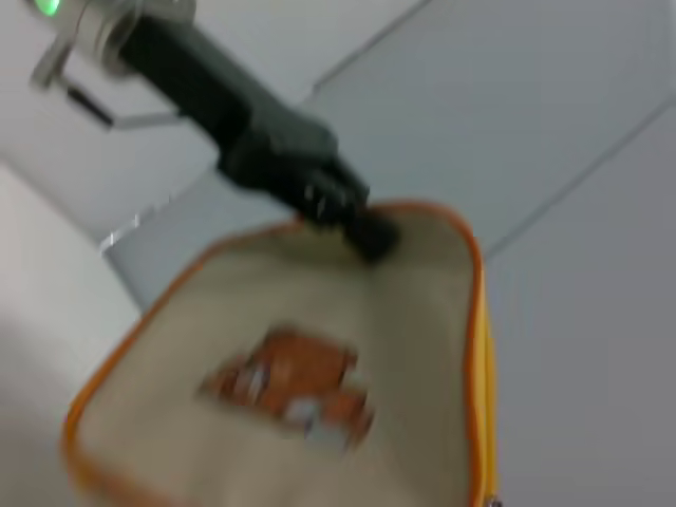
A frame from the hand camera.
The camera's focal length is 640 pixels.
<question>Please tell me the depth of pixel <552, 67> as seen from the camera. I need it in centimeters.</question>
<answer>80.4</answer>
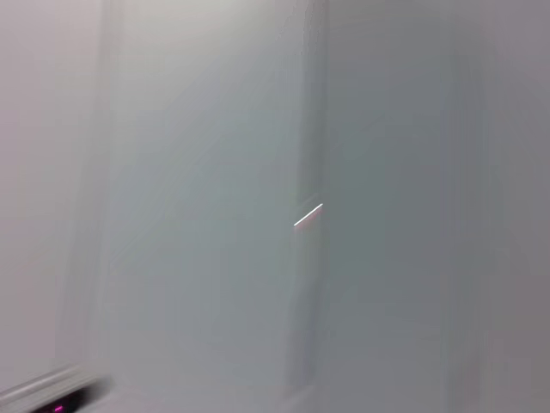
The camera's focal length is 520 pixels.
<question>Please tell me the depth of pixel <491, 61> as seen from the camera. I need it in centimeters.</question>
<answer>51.3</answer>
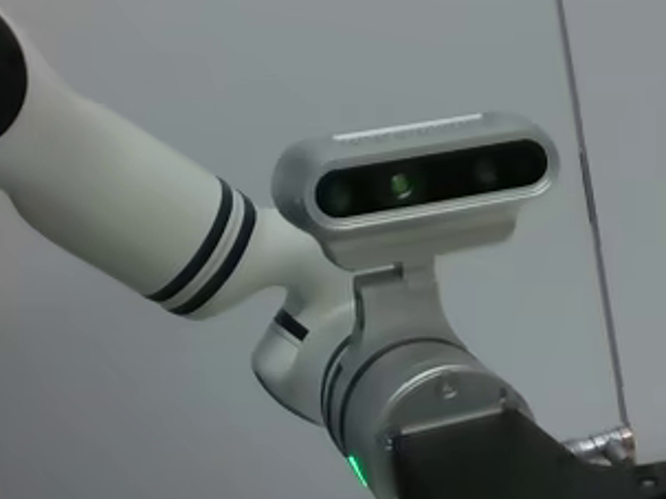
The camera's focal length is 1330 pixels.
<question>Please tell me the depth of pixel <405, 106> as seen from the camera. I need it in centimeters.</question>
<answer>82.4</answer>
